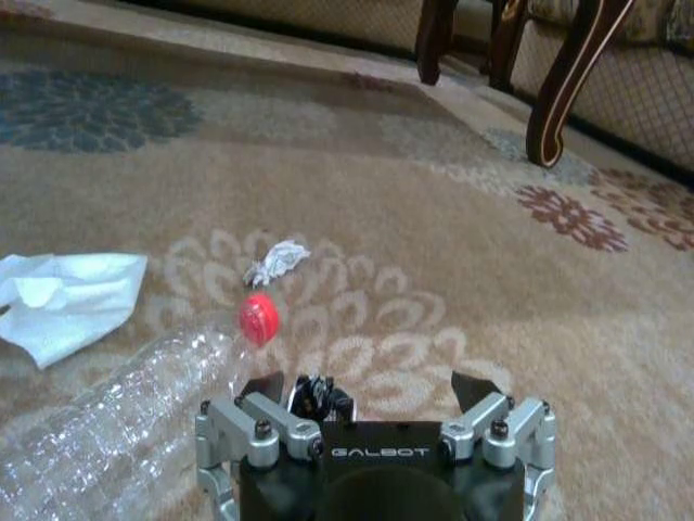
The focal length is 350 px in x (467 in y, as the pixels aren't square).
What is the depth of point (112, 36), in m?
0.988
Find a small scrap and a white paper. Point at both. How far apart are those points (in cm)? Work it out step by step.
Small scrap: at (275, 262), depth ~ 38.2 cm
White paper: at (65, 300), depth ~ 25.6 cm
Gap across the image ~ 13.1 cm
Depth gap = 38.2 - 25.6 = 12.6 cm
Distance = sqrt(gap across the image**2 + depth gap**2) = sqrt(13.1**2 + 12.6**2) = 18.2 cm
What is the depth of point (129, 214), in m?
0.413
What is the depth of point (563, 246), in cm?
58.3
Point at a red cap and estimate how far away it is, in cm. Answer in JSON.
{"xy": [258, 316], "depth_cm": 27.9}
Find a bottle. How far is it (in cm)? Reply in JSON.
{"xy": [119, 418], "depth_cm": 21.3}
